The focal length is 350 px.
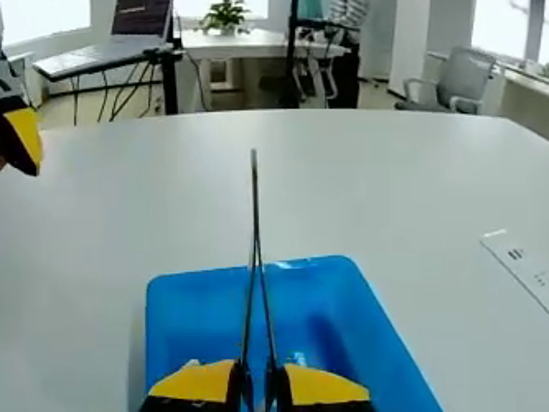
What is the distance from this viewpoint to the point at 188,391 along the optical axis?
0.271 ft

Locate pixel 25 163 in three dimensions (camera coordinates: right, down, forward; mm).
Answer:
(-128, -22, 145)

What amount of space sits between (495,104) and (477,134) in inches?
90.87

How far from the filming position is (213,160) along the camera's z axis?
0.446m

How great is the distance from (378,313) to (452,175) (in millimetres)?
357

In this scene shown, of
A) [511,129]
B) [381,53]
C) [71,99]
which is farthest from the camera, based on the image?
[381,53]

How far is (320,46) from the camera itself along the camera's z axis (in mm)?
2032

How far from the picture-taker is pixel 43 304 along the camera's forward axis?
216 mm

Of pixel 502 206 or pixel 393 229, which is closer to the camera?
pixel 393 229

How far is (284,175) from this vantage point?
415mm

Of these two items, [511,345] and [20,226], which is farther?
[20,226]

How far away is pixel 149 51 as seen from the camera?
60.7 cm

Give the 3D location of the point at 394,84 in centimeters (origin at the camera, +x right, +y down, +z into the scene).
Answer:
(156.6, -156.6, 412.8)

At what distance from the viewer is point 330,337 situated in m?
0.211

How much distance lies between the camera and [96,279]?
0.247 metres

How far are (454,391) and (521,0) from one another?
6.290m

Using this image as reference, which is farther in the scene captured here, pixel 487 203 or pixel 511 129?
pixel 511 129

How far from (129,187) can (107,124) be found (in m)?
0.269

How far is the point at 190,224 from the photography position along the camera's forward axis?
320 millimetres

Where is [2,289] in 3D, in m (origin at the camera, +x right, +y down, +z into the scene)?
(-0.226, 0.070, 0.219)

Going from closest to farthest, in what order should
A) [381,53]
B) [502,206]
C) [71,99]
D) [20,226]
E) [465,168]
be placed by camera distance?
[20,226] < [502,206] < [465,168] < [71,99] < [381,53]

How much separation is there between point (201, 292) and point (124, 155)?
0.333 m

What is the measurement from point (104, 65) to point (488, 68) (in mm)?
2396
